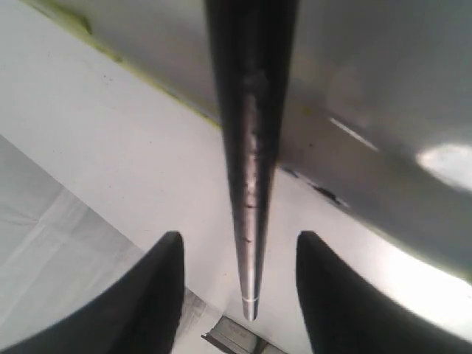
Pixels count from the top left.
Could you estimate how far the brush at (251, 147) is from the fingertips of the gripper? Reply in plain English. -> Right now, the brush at (251, 147) is 0.049 meters from the gripper tips.
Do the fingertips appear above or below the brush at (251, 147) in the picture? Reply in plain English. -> In the picture, the fingertips are below the brush at (251, 147).
